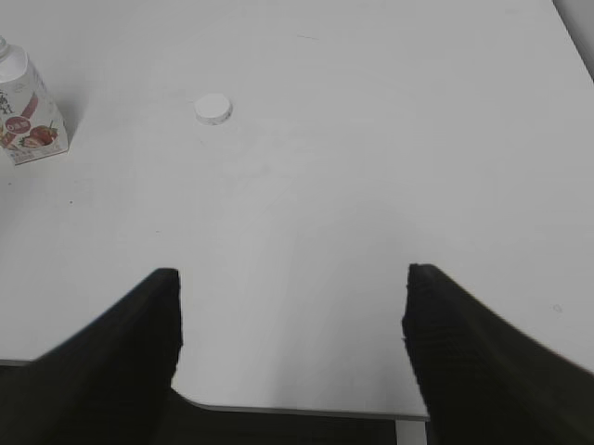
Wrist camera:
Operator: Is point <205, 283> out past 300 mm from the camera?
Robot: Yes.
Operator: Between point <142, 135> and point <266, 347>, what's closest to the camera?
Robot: point <266, 347>
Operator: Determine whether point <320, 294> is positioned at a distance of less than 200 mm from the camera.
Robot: No.
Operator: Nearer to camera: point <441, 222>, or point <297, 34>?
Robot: point <441, 222>
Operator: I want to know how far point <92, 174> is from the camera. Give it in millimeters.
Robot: 447
